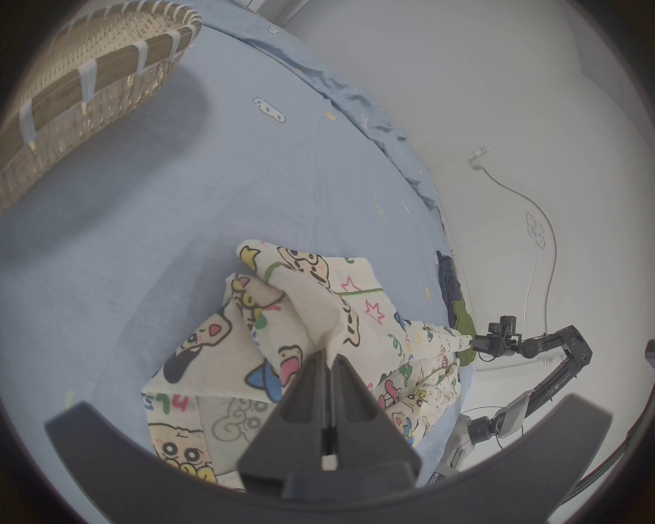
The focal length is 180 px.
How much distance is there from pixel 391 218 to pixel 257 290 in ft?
1.062

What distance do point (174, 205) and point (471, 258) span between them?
1250 millimetres

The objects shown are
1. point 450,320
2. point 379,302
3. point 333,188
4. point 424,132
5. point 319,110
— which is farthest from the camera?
point 424,132

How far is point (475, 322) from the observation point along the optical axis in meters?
0.790

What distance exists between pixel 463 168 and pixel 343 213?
140.6cm

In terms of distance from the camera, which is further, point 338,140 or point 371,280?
point 338,140

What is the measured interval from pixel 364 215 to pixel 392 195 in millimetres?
204

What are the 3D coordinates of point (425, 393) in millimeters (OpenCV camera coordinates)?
(117, 156, 163)

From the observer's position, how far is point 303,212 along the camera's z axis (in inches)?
6.58

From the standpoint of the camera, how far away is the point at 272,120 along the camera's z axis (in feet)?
0.612

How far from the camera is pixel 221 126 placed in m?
0.130

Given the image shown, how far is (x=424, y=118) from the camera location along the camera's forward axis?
1.191m

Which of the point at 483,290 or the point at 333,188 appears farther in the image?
the point at 483,290

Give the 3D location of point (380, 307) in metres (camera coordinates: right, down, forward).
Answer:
(0.052, 0.044, 0.166)

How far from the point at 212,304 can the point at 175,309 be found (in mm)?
21

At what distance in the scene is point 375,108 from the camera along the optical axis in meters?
0.494

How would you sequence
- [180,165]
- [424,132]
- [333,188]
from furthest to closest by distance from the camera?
[424,132]
[333,188]
[180,165]

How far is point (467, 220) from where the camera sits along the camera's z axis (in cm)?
93.8

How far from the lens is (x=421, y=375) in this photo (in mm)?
242

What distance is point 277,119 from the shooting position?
19.3 centimetres

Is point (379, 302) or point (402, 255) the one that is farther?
point (402, 255)

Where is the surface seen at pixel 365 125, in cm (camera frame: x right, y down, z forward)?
(11.3, -40.6, 43.7)

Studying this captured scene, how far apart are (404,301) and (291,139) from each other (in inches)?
11.29
